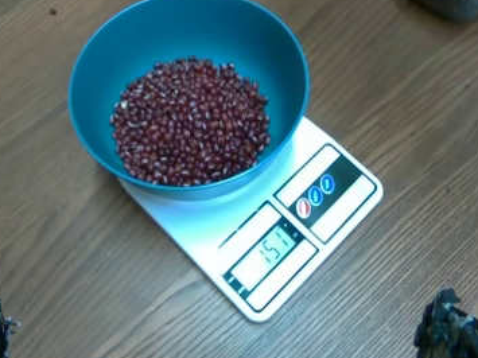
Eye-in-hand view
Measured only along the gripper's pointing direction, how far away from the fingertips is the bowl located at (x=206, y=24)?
30.1 cm.
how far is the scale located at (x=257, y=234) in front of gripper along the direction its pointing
20.9 cm.
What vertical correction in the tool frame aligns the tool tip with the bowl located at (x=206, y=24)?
Up: 2.2 cm.
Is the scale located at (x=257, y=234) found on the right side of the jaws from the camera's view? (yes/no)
Yes.
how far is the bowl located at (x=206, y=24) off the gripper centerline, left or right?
Left: 1.0 cm.
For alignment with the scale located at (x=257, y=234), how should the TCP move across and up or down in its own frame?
Right: 3.0 cm, then down: 12.0 cm.
